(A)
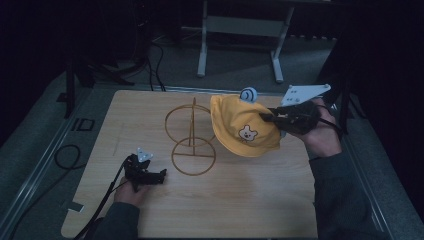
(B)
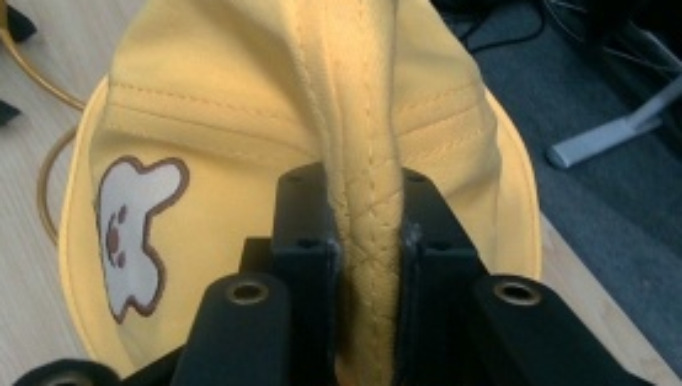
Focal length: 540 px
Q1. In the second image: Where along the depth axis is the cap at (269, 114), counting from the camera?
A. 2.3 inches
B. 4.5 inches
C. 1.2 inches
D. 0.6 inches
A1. B.

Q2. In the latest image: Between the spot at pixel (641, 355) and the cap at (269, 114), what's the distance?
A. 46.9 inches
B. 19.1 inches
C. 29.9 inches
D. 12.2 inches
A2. B.

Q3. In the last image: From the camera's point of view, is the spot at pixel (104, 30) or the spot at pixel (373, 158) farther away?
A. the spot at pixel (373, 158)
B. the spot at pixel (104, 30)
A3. B.

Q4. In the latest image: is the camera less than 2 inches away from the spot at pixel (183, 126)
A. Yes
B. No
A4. B.

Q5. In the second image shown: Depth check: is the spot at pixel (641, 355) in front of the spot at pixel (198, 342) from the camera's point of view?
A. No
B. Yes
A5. A.

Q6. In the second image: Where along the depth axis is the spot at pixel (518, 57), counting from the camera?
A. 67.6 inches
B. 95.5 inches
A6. A.

